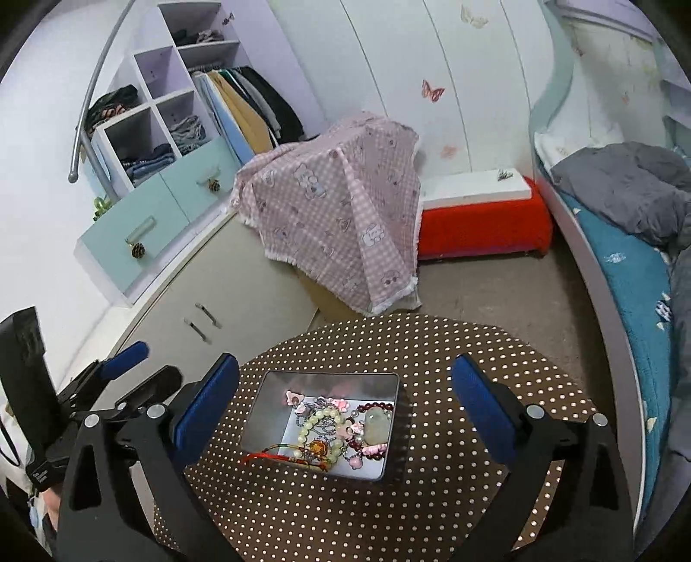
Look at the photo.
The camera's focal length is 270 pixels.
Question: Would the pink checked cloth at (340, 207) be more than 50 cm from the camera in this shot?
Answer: Yes

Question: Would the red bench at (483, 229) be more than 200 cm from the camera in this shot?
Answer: No

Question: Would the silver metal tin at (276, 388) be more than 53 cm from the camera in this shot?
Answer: No

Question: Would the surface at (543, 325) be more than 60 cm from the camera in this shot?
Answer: Yes

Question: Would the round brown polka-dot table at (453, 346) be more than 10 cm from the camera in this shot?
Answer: Yes

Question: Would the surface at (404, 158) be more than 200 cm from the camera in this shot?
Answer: No

